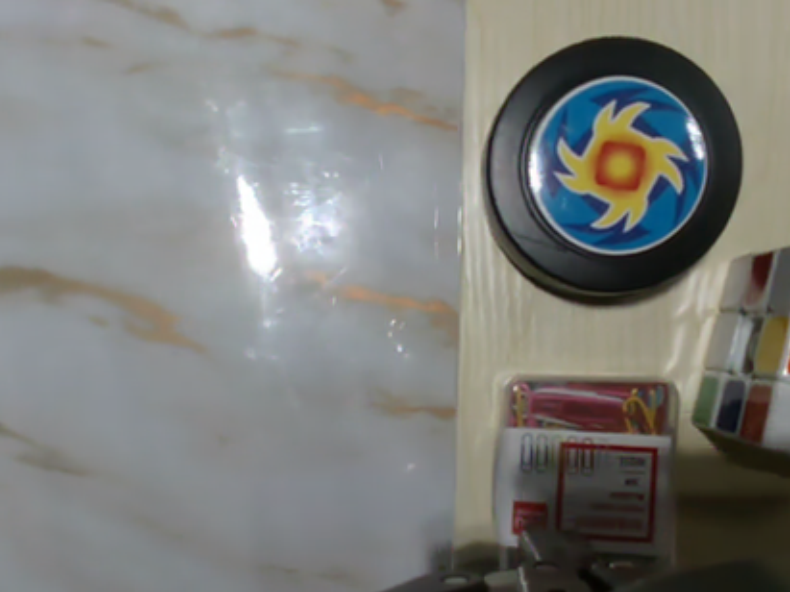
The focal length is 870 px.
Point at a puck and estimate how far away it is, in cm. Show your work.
Location: (612, 166)
Opposite edges: (484, 183), (740, 151)
Apparent span = sqrt((740 - 484)^2 + (183 - 151)^2) = 258 px
Real span: about 7.3 cm
Distance from the camera = focal length * real span / apparent span = 870 * 7.3 / 258 = 24.6 cm
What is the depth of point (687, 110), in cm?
24.7
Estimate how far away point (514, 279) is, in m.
0.277
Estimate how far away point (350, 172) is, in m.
0.407
